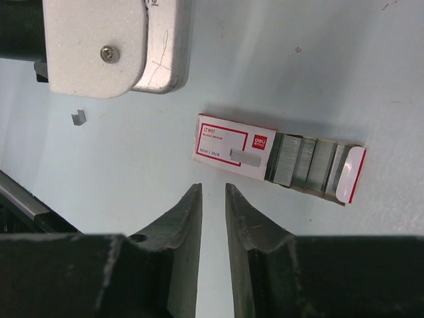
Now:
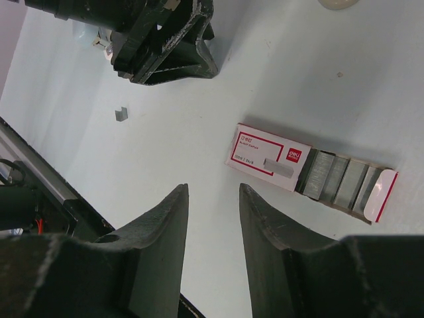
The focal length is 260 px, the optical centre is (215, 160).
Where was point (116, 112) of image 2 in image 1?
[73, 116]
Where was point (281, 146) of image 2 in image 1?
[245, 134]
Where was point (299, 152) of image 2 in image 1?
[265, 138]
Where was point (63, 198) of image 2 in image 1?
[33, 213]
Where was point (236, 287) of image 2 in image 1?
[219, 284]
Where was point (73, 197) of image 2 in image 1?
[44, 211]
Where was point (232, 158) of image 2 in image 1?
[197, 152]
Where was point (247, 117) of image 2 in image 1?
[208, 107]
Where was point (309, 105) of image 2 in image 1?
[270, 86]
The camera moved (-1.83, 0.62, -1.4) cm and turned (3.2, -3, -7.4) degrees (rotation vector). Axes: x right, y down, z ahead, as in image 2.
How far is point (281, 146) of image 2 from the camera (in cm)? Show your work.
In image 1: (245, 134)
Lens distortion: small
Corrected for the turn = (245, 134) rotated by (-3.2, 3, 7.4) degrees = (261, 153)
Shift in x = 261 - 281 = -20 px
Pixels from centre = 261 - 215 = 46 px
Depth = (focal length * move right - pixels from centre * move ahead) / shift = (260 * (-1.83) - 46 * (-1.4)) / (-20) = (-475.8 - (-64.4)) / (-20) = -411.4 / (-20) = 20.6 cm
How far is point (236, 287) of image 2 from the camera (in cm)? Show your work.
In image 1: (219, 284)
Lens distortion: small
Corrected for the turn = (219, 284) rotated by (-3.2, 3, 7.4) degrees = (215, 303)
Shift in x = 215 - 236 = -21 px
Pixels from centre = 215 - 215 = 0 px
Depth = (focal length * move right - pixels from centre * move ahead) / shift = (260 * (-1.83) - 0 * (-1.4)) / (-21) = (-475.8 - 0) / (-21) = -475.8 / (-21) = 22.7 cm
